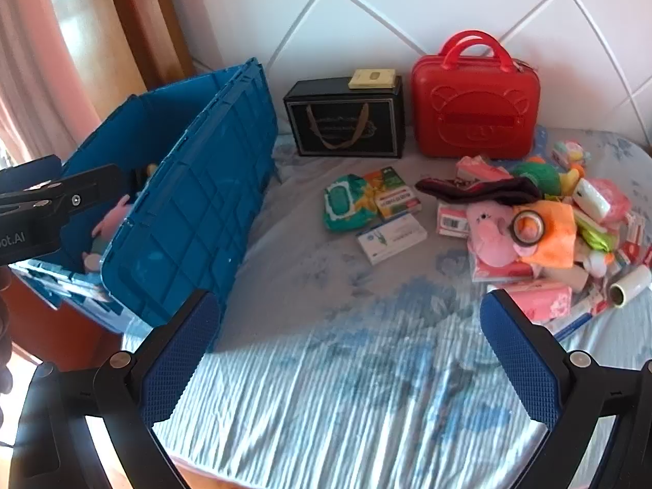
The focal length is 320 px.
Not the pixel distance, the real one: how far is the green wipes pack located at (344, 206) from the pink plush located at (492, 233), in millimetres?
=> 312
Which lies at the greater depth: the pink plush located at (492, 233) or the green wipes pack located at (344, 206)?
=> green wipes pack
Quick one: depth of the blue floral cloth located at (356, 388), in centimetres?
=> 41.6
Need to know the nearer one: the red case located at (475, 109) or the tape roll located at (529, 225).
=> tape roll
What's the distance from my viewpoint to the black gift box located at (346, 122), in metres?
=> 0.744
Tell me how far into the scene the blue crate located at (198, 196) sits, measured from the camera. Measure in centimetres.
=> 41.1
